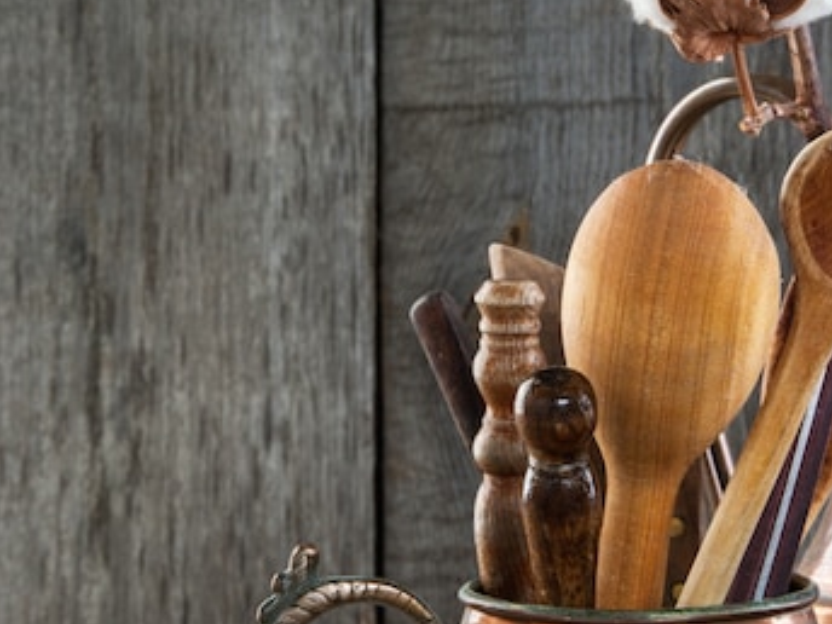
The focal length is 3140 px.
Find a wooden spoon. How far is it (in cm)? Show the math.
Pixel: (663, 344)
Opposite edges: (630, 605), (688, 165)
Size in pixels = √((688 - 630)² + (605 - 165)²) = 444 px
Actual size ≈ 16.3 cm
Depth = focal length · actual size / size in pixels = 3140 · 16.3 / 444 = 115.3 cm
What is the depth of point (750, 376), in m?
1.151
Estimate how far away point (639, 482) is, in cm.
117.4
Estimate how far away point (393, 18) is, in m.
1.518
